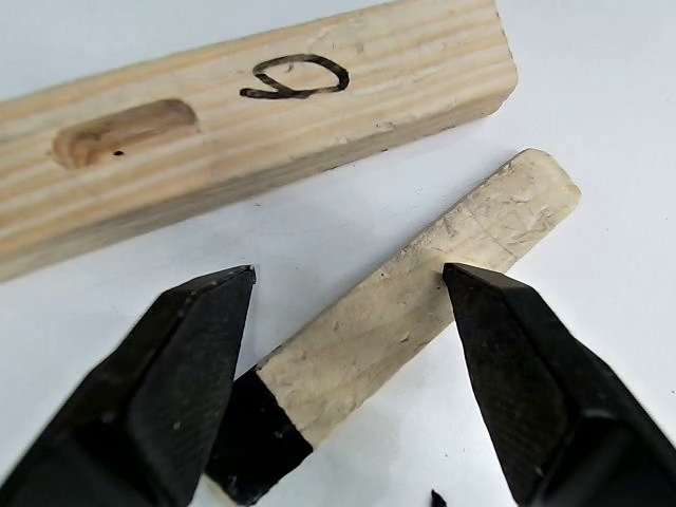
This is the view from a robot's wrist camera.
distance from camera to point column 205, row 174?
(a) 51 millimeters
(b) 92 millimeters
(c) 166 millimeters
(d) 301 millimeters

b

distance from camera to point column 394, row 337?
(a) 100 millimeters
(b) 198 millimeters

a

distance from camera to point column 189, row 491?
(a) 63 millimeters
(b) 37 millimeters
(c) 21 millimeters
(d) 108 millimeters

a

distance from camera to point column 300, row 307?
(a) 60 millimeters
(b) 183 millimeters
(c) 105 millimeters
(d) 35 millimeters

c

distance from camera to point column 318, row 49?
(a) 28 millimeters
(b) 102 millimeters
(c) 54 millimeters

b

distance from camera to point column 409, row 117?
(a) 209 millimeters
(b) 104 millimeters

b

